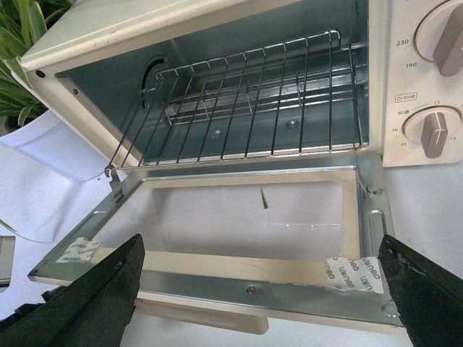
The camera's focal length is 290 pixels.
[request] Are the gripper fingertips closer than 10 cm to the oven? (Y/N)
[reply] N.
